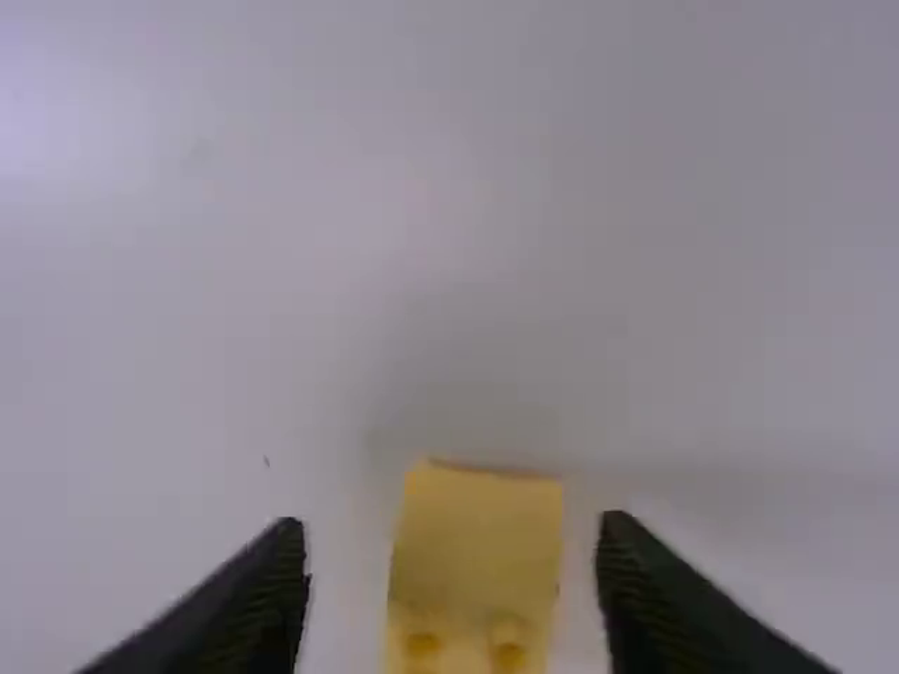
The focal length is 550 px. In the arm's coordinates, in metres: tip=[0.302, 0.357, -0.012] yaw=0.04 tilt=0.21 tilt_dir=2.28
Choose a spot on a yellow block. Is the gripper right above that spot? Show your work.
Yellow block: pixel (478, 549)
Where the gripper would land: (457, 535)
Gap right in the image ≈ 0.004 m
Gap up in the image ≈ -0.003 m
Image right, in the arm's axes = (cos(yaw), sin(yaw)) = (cos(0.04), sin(0.04)) = (0.999, 0.040)
Image up, in the arm's axes = (-sin(yaw), cos(yaw)) = (-0.040, 0.999)
Move = gap right * image right + gap up * image up = 0.004 * (0.999, 0.040) + (-0.003) * (-0.040, 0.999) = (0.004, -0.003) m
Target = tip + move = (0.302, 0.357) + (0.004, -0.003) = (0.306, 0.354) m
Distance to move = sqrt(0.004^2 + (-0.003)^2) = 0.005 m
Lined up (within 0.02 m)? 0.005 < 0.02, so yes
